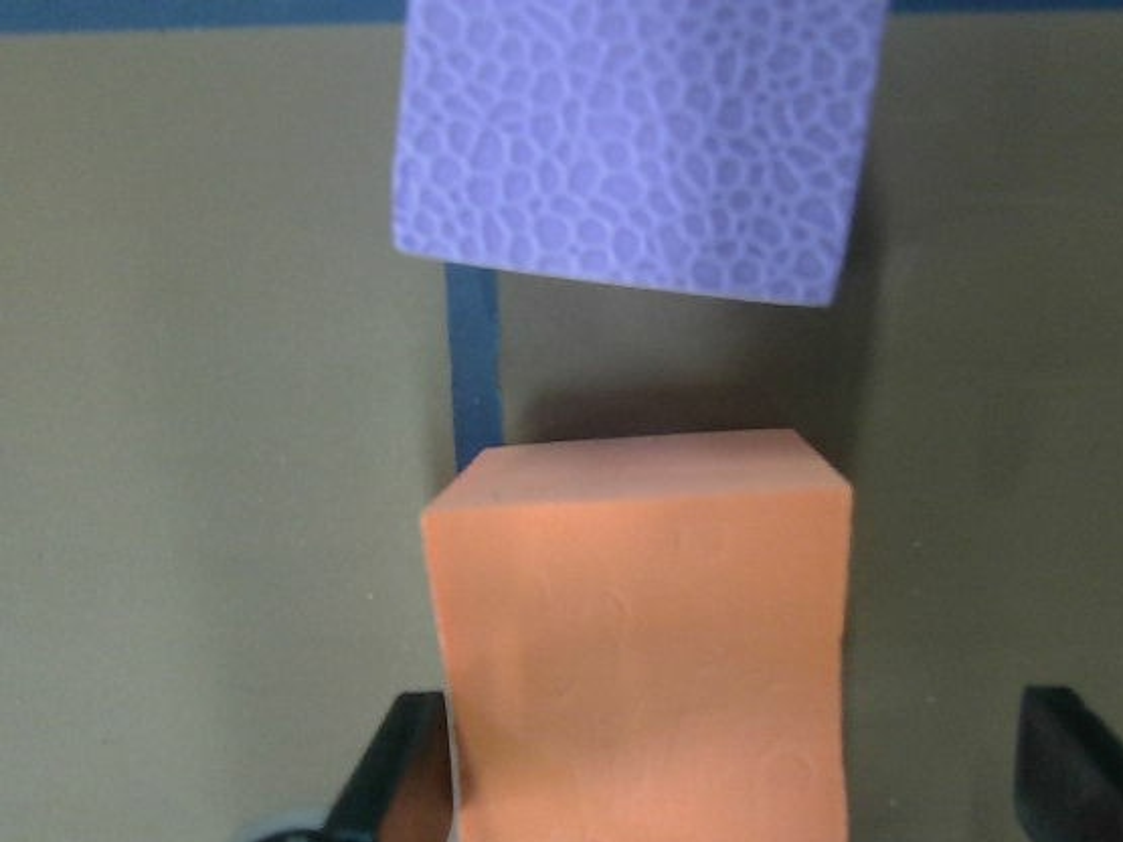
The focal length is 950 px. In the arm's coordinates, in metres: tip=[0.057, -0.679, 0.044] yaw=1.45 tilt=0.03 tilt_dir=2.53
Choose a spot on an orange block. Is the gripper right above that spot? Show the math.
Orange block: at (640, 592)
Going straight down, the gripper lands at: (732, 712)
Gap right in the image: about -0.014 m
Gap up in the image: about 0.027 m
Image right, in the arm's axes = (cos(yaw), sin(yaw)) = (cos(1.45), sin(1.45)) = (0.121, 0.993)
Image up, in the arm's axes = (-sin(yaw), cos(yaw)) = (-0.993, 0.121)
Move = gap right * image right + gap up * image up = -0.014 * (0.121, 0.993) + 0.027 * (-0.993, 0.121) = (-0.029, -0.011) m
Target = tip + move = (0.057, -0.679) + (-0.029, -0.011) = (0.028, -0.690) m
Length of the move = sqrt((-0.029)^2 + (-0.011)^2) = 0.031 m
Lined up (within 0.02 m)? 0.031 >= 0.02, so no
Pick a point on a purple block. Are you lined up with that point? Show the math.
Purple block: at (636, 142)
Going straight down, the gripper lands at: (732, 712)
Gap right in the image: about -0.013 m
Gap up in the image: about 0.088 m
Image right, in the arm's axes = (cos(yaw), sin(yaw)) = (cos(1.45), sin(1.45)) = (0.121, 0.993)
Image up, in the arm's axes = (-sin(yaw), cos(yaw)) = (-0.993, 0.121)
Move = gap right * image right + gap up * image up = -0.013 * (0.121, 0.993) + 0.088 * (-0.993, 0.121) = (-0.089, -0.002) m
Target = tip + move = (0.057, -0.679) + (-0.089, -0.002) = (-0.032, -0.681) m
Length of the move = sqrt((-0.089)^2 + (-0.002)^2) = 0.089 m
Lined up (within 0.02 m)? 0.089 >= 0.02, so no
